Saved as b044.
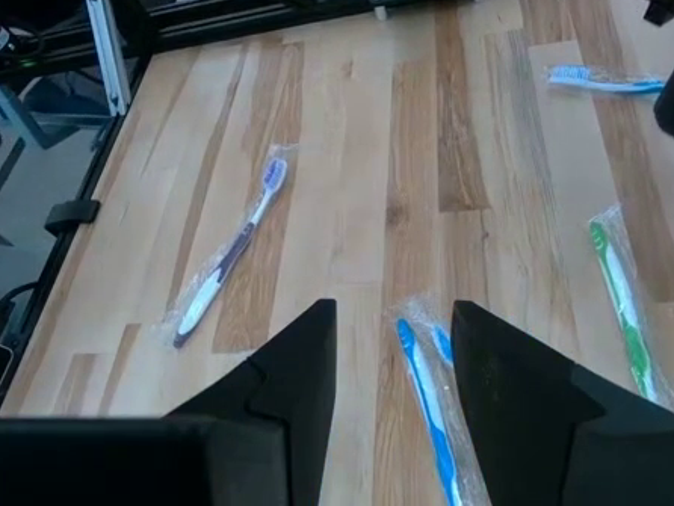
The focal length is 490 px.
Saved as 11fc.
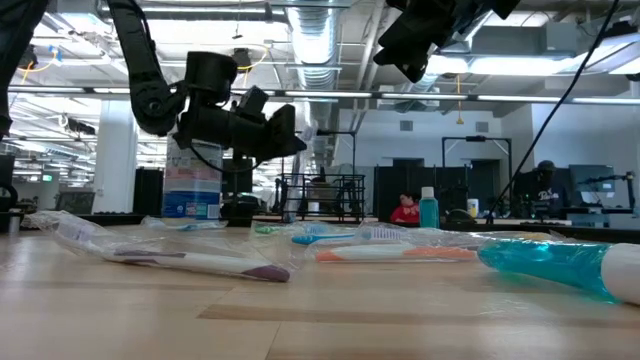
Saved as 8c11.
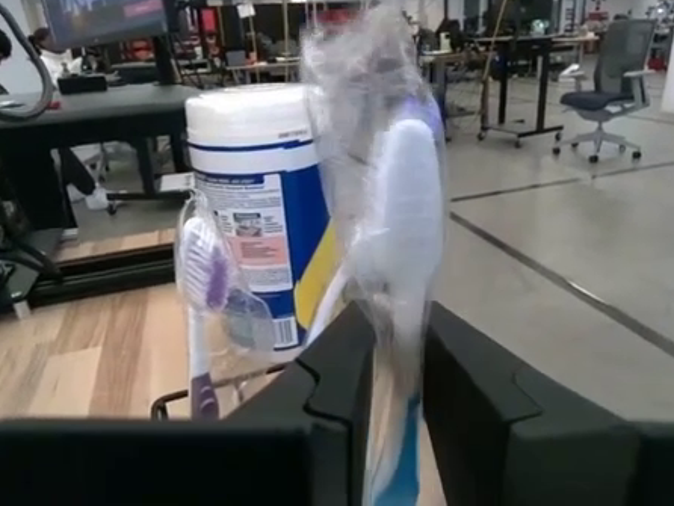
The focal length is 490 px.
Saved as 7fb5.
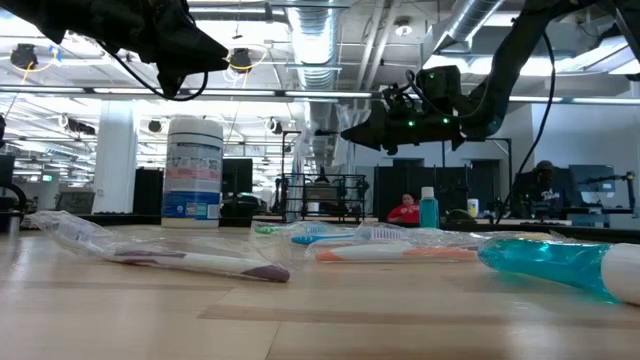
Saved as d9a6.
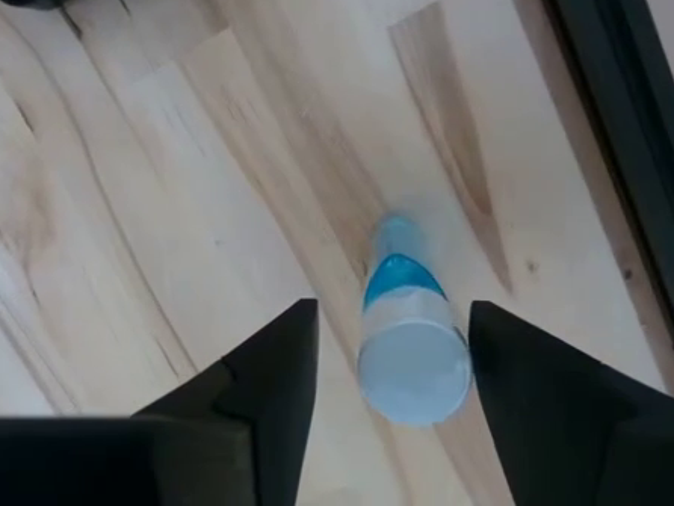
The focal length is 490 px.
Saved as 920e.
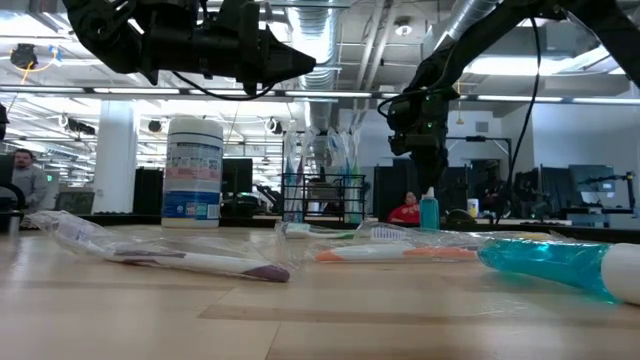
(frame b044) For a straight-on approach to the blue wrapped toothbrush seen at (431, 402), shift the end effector 1.7 inches to the right and 6.1 inches down.
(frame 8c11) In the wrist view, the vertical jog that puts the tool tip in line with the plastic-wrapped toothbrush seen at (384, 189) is 1.3 inches up.
